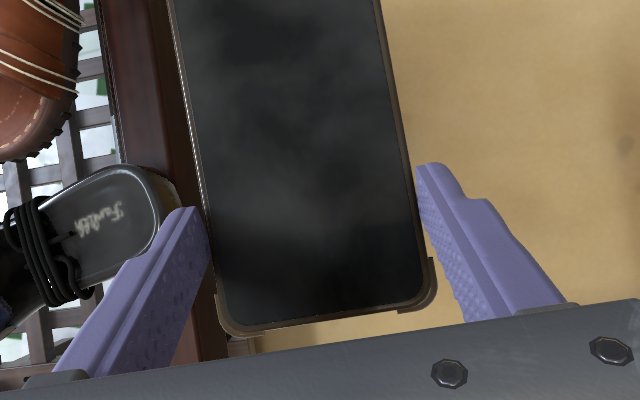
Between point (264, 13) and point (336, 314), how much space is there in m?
0.110

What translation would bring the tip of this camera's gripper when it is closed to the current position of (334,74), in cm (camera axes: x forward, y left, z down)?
(-0.3, -0.9, -4.8)

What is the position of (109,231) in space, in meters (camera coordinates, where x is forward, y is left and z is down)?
(0.229, 0.114, 0.017)

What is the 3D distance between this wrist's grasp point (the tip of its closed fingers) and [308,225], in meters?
0.006

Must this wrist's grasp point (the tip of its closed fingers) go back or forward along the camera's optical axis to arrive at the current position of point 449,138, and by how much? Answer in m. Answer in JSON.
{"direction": "forward", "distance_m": 0.118}

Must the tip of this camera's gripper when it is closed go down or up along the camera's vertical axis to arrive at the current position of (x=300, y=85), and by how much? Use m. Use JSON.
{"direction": "up", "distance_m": 0.044}

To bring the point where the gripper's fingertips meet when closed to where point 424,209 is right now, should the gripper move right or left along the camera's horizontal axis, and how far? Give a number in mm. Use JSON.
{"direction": "right", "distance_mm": 38}

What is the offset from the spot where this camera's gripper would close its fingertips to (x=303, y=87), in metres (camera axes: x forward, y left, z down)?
(-0.002, 0.002, -0.043)

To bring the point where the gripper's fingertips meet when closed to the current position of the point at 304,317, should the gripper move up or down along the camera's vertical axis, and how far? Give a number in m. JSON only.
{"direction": "down", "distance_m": 0.038}

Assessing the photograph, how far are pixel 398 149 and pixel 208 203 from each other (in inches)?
2.78

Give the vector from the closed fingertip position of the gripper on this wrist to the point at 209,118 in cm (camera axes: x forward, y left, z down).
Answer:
(0.1, 3.6, -3.3)

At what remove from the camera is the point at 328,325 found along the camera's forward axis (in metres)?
0.281

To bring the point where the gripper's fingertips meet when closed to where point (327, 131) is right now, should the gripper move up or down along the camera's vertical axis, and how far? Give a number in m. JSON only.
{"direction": "up", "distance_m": 0.028}

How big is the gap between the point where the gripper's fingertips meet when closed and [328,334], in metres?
0.155

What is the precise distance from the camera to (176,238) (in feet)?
0.432

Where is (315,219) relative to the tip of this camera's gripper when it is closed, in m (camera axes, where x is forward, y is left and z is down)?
(-0.003, -0.002, 0.003)

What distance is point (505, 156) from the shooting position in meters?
0.266

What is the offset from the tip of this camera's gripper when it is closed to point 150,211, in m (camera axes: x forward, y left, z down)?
(0.071, 0.086, 0.003)

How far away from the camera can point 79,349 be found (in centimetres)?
9.4

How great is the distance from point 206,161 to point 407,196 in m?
0.073
